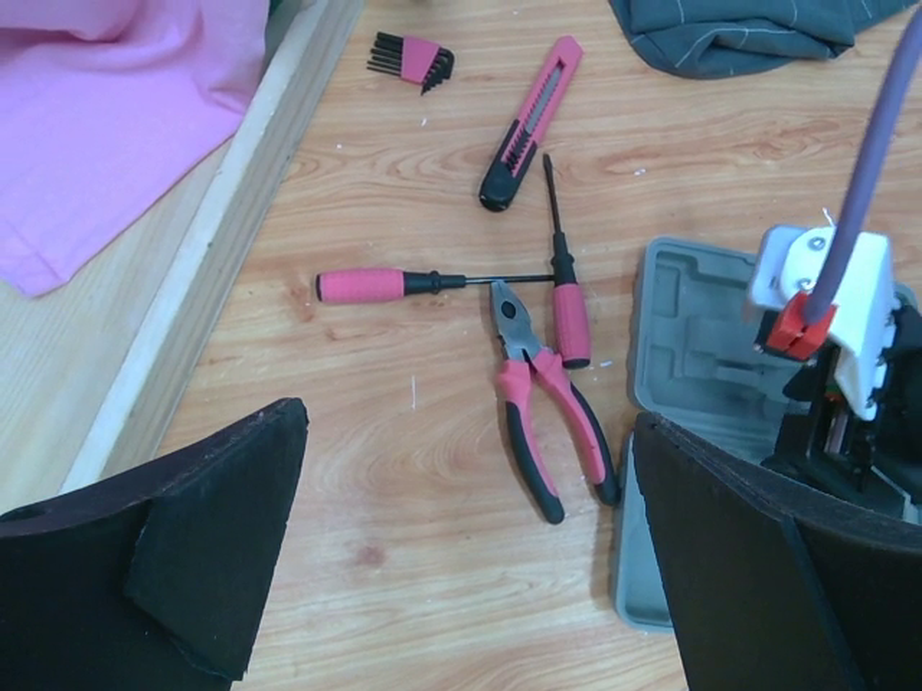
Q1. lateral offset of the grey case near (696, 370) from the gripper fingers? In cm, please.
A1. 15.0 centimetres to the right.

Q2. Is the grey cloth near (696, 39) positioned to the left or right of the gripper in this frame?
A2. Right.

Q3. Along the gripper's forward direction, how far do the fingertips have left to the grey cloth? In cm, please.
A3. About 37.0 centimetres.

Q4. Would the gripper still be short of the grey case after advancing 12 centimetres in the direction it points? Yes or no?
A4. Yes.

